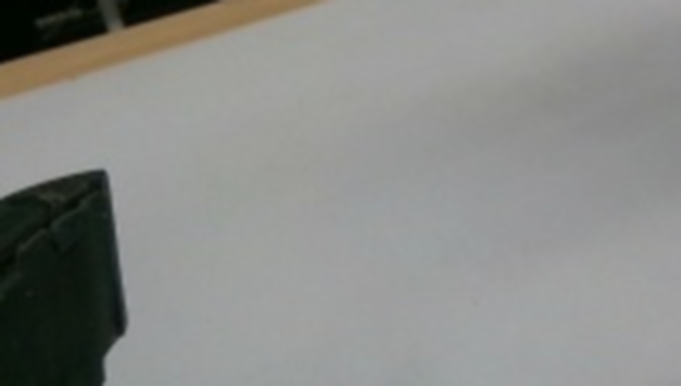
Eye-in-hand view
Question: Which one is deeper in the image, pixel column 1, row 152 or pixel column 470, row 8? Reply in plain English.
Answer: Of pixel column 470, row 8 and pixel column 1, row 152, the more distant from the viewpoint is pixel column 470, row 8.

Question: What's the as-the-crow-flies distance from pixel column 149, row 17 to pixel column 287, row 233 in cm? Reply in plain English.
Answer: Measured in 3D, the distance from pixel column 149, row 17 to pixel column 287, row 233 is 192.4 cm.

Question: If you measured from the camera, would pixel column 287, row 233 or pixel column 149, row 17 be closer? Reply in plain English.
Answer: Between pixel column 287, row 233 and pixel column 149, row 17, the one more in the foreground is pixel column 287, row 233.

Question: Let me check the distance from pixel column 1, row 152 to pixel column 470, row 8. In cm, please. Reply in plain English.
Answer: Pixel column 1, row 152 and pixel column 470, row 8 sit about 26.1 cm from each other.

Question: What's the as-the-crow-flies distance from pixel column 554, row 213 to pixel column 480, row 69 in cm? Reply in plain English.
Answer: Going straight from pixel column 554, row 213 to pixel column 480, row 69 covers 11.6 cm.

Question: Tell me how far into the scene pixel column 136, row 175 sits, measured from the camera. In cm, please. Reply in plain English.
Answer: The picture puts pixel column 136, row 175 at a depth of 30.9 cm.

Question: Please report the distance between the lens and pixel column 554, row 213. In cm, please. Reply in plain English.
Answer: Along the camera's viewing axis, pixel column 554, row 213 is 25.5 cm out.

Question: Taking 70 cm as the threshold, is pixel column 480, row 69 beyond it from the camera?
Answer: No

